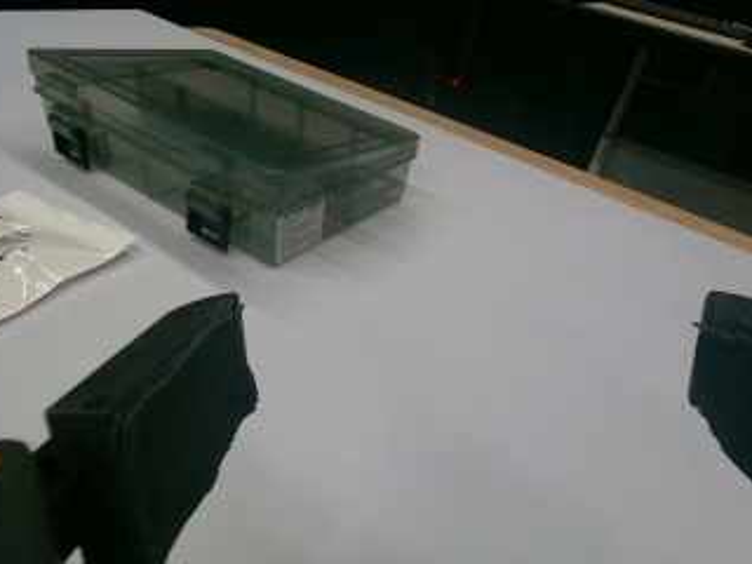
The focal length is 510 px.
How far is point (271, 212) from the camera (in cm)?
24.3
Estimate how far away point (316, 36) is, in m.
1.55
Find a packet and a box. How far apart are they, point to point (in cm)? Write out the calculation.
Packet: at (1, 264), depth ≈ 22.6 cm
Box: at (219, 146), depth ≈ 24.3 cm
Gap across the image ≈ 10.7 cm
Depth gap = 24.3 - 22.6 = 1.7 cm
Total distance = √(gap across the image² + depth gap²) = √(10.7² + 1.7²) = 10.8 cm
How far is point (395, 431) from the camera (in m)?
0.20
